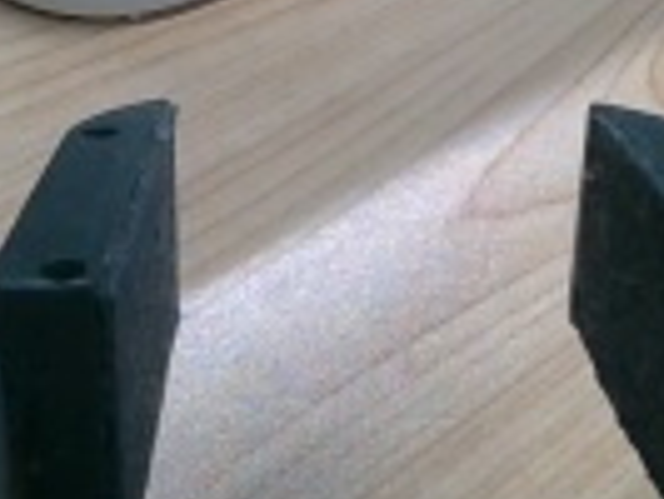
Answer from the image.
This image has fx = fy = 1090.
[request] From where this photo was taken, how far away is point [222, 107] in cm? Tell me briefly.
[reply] Estimated at 16.3 centimetres.
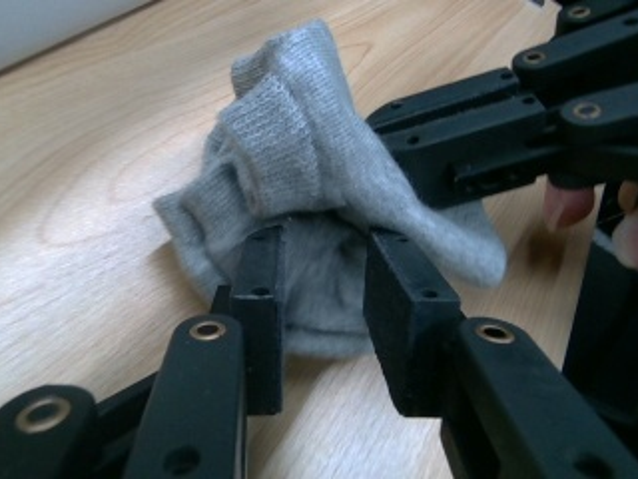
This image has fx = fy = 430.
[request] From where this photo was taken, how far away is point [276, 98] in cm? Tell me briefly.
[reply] Estimated at 8.4 centimetres.
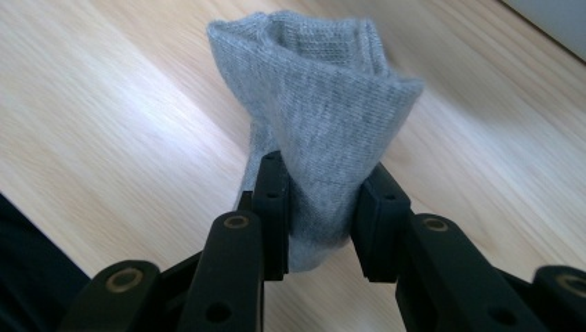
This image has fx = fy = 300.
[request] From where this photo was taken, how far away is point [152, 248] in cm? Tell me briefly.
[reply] Estimated at 13.3 centimetres.
